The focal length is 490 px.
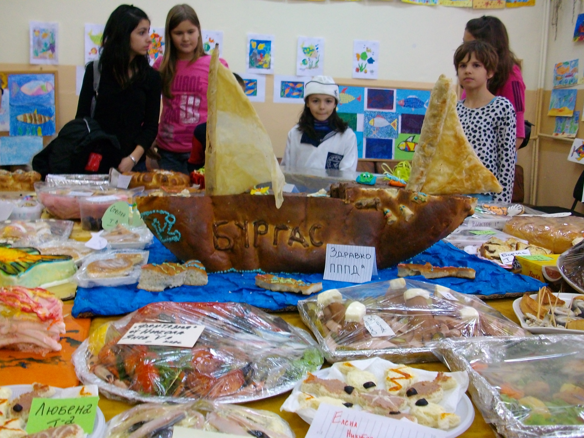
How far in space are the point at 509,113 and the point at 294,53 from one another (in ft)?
9.45

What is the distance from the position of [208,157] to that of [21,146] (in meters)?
4.13

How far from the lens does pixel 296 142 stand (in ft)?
14.3

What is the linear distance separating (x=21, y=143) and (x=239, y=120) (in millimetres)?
4225

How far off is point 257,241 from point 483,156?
2.14 metres

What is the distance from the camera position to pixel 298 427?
106 centimetres

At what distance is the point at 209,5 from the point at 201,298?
14.7 feet

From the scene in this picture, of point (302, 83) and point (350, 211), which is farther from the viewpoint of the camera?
point (302, 83)

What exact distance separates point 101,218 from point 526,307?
207 cm

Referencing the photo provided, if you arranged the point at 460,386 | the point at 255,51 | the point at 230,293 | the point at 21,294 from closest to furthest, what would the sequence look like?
the point at 460,386 → the point at 21,294 → the point at 230,293 → the point at 255,51

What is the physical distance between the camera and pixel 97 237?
2382 mm

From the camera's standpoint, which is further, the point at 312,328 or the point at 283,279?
the point at 283,279

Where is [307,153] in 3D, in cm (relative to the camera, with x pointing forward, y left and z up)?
(429, -14, 57)

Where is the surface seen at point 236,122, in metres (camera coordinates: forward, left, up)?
(1.92, 0.22, 0.38)

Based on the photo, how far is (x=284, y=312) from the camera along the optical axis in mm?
1720

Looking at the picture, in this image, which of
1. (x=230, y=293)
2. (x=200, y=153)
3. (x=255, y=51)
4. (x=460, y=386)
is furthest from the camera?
(x=255, y=51)

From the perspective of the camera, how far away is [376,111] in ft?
19.4

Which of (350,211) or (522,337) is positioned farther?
(350,211)

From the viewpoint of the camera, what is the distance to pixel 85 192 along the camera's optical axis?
2914 millimetres

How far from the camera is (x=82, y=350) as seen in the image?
1.31 meters

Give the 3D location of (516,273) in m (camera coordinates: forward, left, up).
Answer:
(2.19, -1.00, -0.24)

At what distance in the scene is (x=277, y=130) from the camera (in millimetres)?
5717

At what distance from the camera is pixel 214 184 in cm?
197
